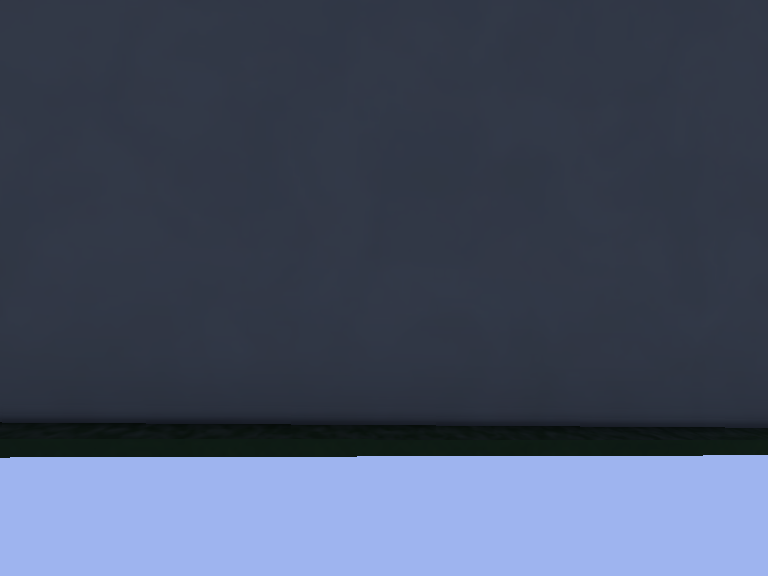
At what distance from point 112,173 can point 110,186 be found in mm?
37

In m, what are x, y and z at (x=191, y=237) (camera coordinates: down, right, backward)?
(-0.148, -0.565, -1.067)

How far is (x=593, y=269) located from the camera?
3.977 feet

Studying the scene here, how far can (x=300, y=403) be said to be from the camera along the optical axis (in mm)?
1124

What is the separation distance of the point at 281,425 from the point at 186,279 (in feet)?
1.71

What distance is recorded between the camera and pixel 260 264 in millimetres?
1092

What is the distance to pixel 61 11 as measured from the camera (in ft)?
3.29

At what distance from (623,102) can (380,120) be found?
31.88 inches

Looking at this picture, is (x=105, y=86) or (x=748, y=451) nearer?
(x=105, y=86)

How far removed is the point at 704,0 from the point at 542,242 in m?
0.98

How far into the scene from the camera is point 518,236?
3.866 ft

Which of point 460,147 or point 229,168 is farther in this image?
point 460,147

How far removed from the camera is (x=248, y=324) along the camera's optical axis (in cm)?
109.6

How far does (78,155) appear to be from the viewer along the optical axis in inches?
40.33

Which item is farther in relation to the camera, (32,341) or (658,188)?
(658,188)

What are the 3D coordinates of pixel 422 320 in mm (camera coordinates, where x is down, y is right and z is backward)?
(103, 122, -1155)

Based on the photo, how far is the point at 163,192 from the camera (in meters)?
1.05

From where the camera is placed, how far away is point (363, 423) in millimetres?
1149

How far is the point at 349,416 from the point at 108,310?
772mm

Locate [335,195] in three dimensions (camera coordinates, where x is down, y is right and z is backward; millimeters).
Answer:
(-282, -148, -1108)

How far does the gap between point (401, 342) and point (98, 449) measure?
875mm
